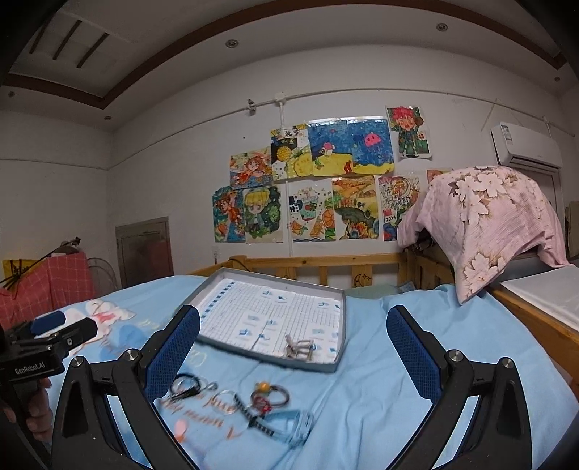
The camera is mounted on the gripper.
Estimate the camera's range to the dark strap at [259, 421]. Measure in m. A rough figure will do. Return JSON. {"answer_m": 0.21}
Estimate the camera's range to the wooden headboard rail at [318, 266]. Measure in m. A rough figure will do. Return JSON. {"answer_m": 1.28}
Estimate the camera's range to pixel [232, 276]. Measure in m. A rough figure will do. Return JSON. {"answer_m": 0.62}
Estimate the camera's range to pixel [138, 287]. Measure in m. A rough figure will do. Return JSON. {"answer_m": 0.59}
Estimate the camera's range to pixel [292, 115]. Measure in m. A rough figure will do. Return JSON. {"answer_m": 1.29}
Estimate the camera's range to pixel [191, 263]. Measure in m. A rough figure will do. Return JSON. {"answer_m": 1.61}
